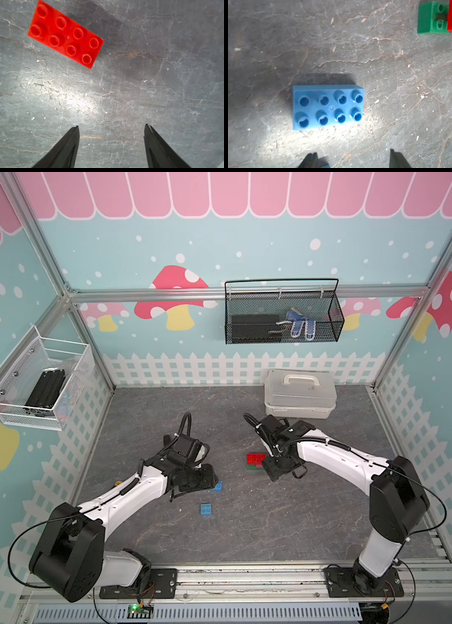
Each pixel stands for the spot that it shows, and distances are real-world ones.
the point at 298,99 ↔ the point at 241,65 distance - 51 millimeters
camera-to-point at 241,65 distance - 128 millimeters
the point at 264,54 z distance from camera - 131 millimeters
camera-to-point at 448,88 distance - 215 millimeters
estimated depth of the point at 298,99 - 127 millimeters
